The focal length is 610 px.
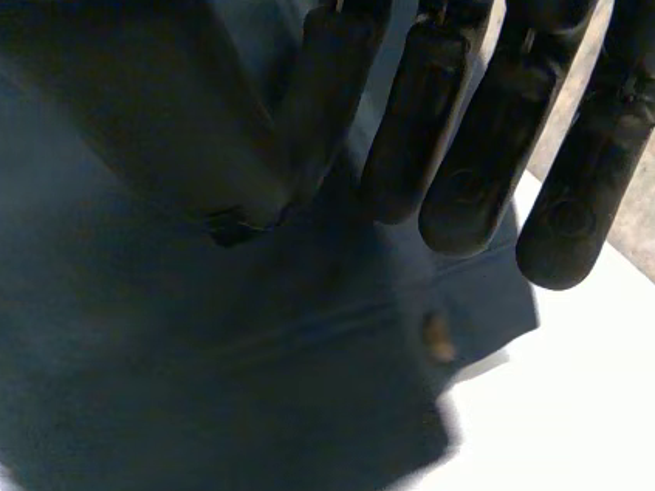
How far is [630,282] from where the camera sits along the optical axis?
1.544ft

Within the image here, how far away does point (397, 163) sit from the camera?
13.0 centimetres

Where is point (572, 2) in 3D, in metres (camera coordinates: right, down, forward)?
(0.047, -0.047, 0.116)

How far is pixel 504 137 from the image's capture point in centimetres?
12.5

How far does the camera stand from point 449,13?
0.418 feet

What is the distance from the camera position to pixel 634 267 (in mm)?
503

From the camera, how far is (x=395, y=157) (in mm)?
130

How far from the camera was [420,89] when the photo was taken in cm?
12.9

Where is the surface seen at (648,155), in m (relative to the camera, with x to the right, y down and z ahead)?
(0.271, -0.076, 0.500)

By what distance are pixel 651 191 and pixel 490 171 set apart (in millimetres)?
447

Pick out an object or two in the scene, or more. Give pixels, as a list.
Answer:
- cloth (236, 431)
- small round stud (437, 338)

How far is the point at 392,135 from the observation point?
0.130 m
